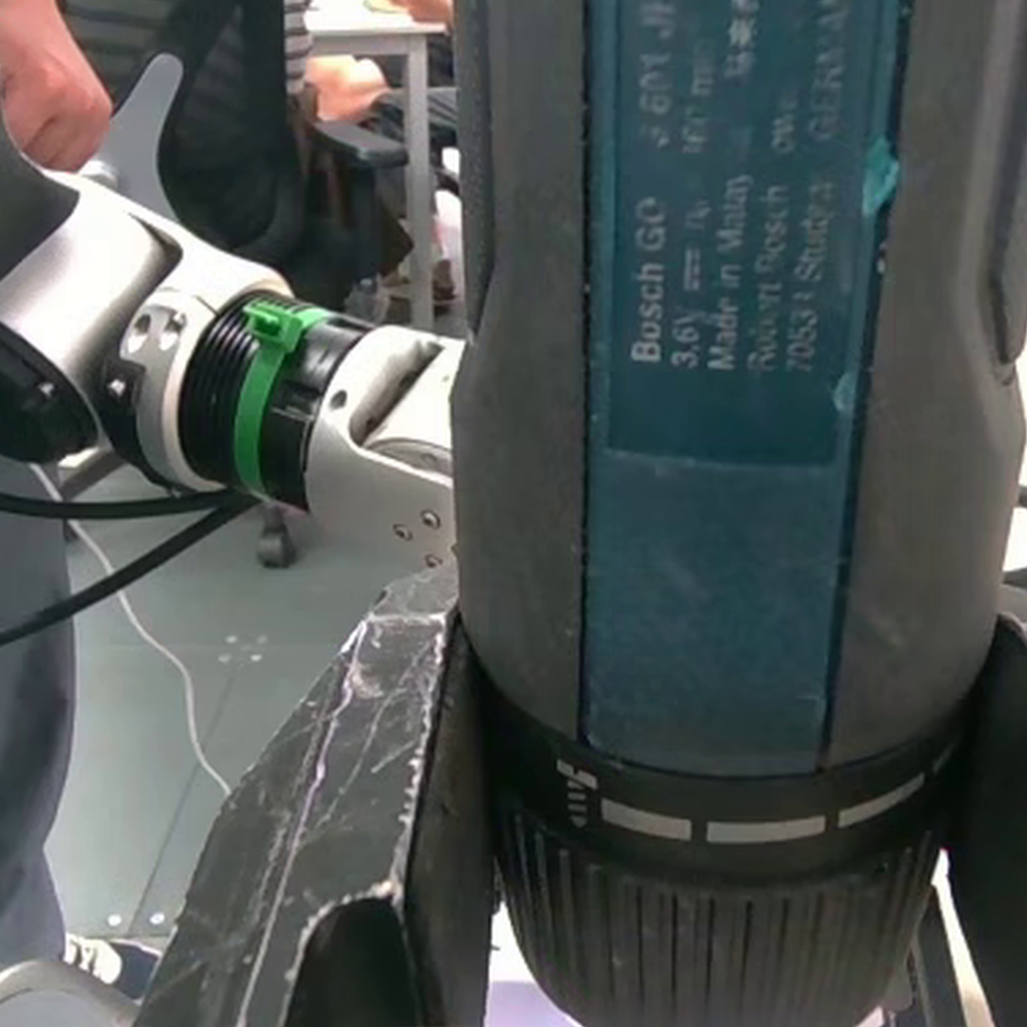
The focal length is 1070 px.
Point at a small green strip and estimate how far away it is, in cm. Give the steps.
Pixel: (279, 329)
Opposite edges: (235, 460), (288, 308)
Apparent span = √((288 - 235)² + (460 - 308)²) = 161 px
Actual span ≈ 4.1 cm
Depth = focal length × actual span / apparent span = 1070 × 4.1 / 161 = 27.2 cm
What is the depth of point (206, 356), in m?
0.272
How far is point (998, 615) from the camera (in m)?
0.077
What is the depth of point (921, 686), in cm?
6.9
